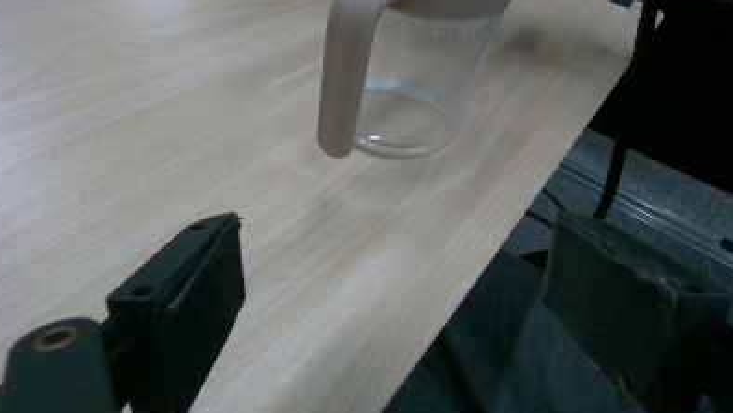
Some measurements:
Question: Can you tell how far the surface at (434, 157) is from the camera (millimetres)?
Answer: 218

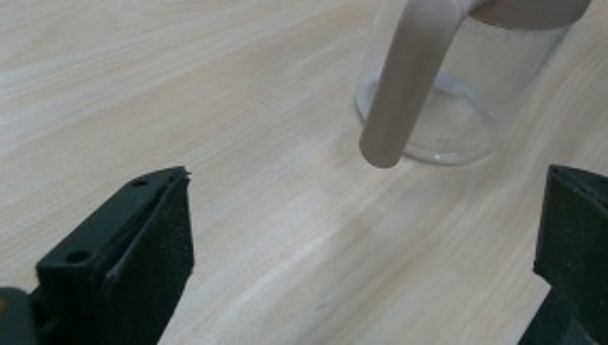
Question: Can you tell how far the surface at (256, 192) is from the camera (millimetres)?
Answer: 191

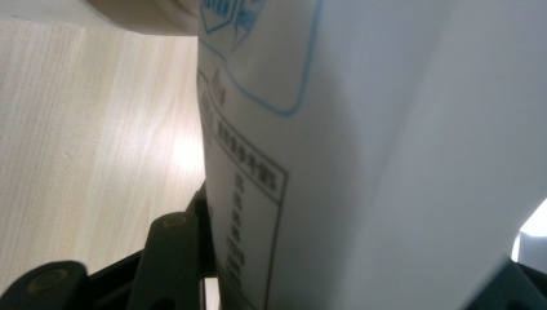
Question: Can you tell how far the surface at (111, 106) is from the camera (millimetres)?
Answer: 167

